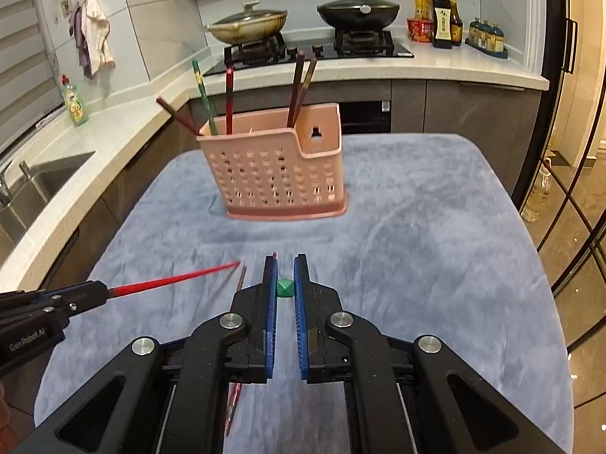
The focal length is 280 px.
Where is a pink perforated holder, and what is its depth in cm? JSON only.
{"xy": [273, 172], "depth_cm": 36.9}
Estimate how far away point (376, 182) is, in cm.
44.7
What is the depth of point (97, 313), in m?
0.331
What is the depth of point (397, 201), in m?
0.406
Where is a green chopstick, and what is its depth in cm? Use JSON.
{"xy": [197, 71], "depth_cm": 37.1}
